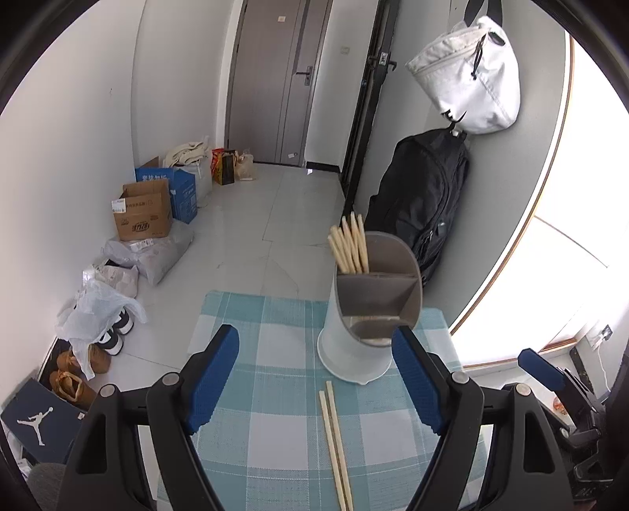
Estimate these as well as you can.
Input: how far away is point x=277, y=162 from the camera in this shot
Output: ~236 centimetres
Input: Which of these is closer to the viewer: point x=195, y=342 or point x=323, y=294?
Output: Point x=195, y=342
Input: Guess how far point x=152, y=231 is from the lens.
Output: ~91 centimetres
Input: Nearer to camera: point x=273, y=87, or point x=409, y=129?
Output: Point x=409, y=129
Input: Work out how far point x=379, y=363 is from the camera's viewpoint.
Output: ~28 centimetres
